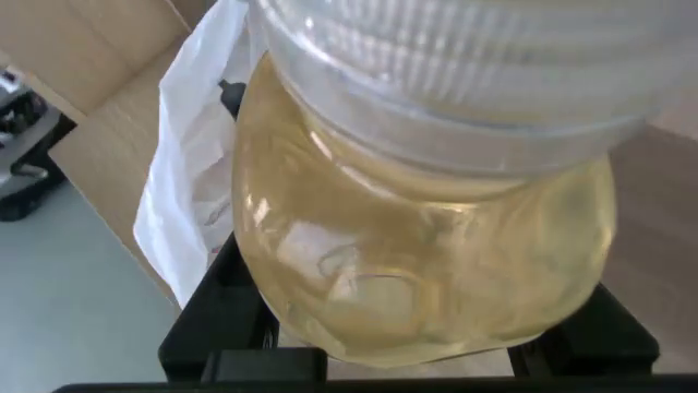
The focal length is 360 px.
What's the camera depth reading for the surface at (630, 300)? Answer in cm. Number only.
28.6
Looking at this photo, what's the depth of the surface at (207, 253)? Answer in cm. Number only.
37.9
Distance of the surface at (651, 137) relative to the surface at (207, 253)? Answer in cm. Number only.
46.6
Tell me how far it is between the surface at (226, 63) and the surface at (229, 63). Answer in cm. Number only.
0.6
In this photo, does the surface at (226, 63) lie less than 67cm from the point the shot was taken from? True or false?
True
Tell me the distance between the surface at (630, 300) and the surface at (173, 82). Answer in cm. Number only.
46.1
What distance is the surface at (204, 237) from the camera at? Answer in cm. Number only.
39.5
